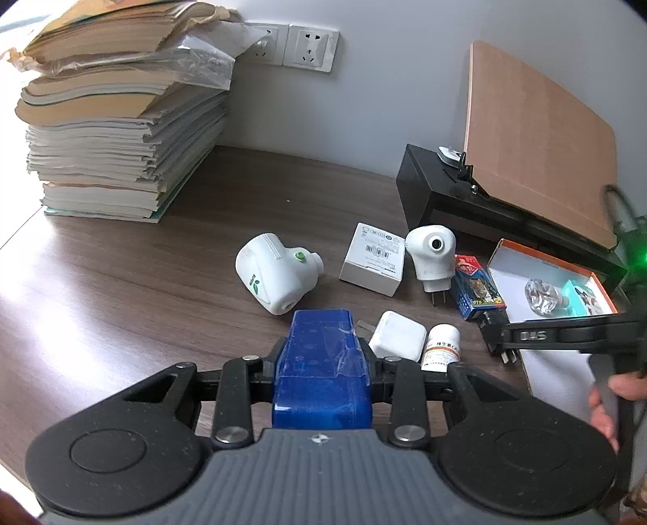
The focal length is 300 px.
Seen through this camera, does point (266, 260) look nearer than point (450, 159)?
Yes

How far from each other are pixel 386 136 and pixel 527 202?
273mm

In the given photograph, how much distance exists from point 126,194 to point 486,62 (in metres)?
0.541

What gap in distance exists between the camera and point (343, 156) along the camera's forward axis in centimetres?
53.1

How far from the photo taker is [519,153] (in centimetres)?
35.6

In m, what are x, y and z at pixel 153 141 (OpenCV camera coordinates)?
(-0.170, -0.135, 0.247)

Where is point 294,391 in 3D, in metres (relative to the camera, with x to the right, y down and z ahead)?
(-0.009, 0.039, 0.096)

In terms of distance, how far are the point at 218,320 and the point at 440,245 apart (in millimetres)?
212

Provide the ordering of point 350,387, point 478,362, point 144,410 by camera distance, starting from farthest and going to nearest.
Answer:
1. point 478,362
2. point 350,387
3. point 144,410

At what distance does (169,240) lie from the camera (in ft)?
0.990

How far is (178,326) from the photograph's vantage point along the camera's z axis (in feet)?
0.750

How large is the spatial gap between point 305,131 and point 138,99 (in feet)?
1.125

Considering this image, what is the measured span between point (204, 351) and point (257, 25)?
0.506 m

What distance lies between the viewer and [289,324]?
0.835ft

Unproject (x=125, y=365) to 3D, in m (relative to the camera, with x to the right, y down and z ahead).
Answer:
(-0.153, 0.070, 0.191)

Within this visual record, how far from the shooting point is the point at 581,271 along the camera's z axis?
1.167 feet

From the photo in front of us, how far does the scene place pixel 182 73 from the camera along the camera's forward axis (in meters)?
0.199

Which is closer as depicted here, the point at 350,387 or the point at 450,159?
the point at 350,387

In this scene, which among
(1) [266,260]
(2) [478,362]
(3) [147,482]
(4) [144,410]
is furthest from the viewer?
(2) [478,362]

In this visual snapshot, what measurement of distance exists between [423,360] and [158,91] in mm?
335

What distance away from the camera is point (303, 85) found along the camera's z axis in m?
0.449

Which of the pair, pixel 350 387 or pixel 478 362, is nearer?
pixel 350 387

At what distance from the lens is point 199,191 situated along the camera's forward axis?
1.263ft
